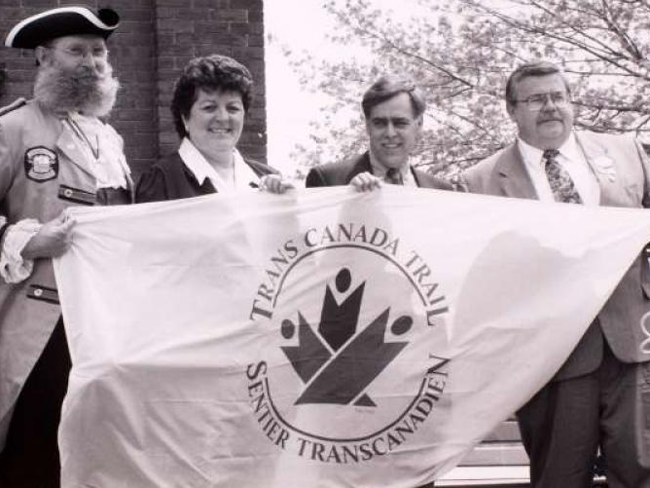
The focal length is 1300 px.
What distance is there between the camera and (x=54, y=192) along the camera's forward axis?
4896 mm

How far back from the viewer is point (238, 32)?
8.03 meters

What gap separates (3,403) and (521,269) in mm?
2056

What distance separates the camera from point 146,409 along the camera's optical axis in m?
4.80

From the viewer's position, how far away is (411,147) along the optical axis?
5246 mm

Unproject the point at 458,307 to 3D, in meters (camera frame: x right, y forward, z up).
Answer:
(0.52, 5.08, -0.25)

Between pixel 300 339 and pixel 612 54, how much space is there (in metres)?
9.99

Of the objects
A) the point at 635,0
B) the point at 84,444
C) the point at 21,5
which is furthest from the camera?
the point at 635,0

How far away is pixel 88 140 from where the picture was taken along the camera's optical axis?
505cm

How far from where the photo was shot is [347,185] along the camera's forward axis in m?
5.09

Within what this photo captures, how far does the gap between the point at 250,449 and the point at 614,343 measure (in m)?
1.44

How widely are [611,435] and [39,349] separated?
2.18 meters

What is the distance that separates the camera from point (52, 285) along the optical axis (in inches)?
193

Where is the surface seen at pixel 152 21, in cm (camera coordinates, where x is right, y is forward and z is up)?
(-108, 813, 139)

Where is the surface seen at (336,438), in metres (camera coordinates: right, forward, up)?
(0.04, 4.94, -0.74)

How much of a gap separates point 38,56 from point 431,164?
10.2 metres

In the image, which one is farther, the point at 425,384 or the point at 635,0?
the point at 635,0

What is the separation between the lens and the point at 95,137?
5112 millimetres

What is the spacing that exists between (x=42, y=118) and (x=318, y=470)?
172 centimetres

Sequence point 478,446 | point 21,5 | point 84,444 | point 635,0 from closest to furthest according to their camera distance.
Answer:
point 84,444 < point 478,446 < point 21,5 < point 635,0

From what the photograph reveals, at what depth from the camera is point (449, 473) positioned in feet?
20.0

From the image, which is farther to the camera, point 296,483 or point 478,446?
point 478,446

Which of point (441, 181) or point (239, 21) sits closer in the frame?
point (441, 181)
